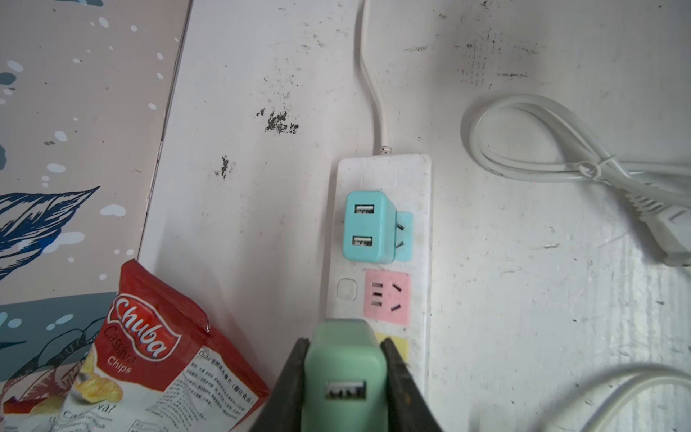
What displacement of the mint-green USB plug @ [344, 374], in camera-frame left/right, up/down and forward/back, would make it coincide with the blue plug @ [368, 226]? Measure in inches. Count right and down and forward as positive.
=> [+0.6, -1.5, +2.8]
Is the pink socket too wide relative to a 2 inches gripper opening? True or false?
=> false
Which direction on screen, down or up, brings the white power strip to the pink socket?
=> down
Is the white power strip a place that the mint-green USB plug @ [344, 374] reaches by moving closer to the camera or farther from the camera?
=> farther
